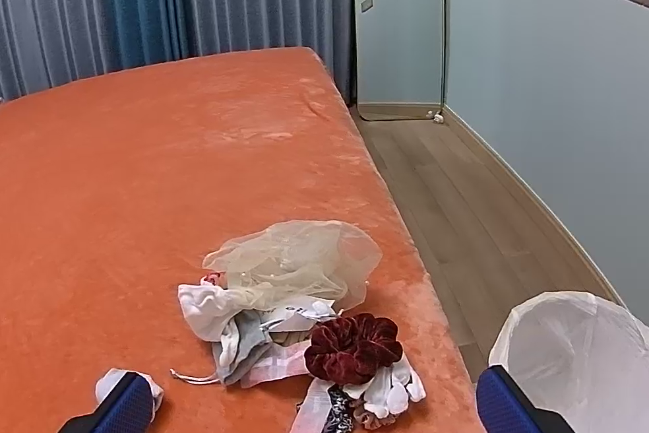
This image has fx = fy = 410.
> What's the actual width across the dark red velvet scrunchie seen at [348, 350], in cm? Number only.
8.1
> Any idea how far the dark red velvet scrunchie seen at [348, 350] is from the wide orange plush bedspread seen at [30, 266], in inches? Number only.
19.7
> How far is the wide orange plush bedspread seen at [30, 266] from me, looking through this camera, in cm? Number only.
51.6
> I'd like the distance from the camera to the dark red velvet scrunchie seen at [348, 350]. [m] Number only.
0.333
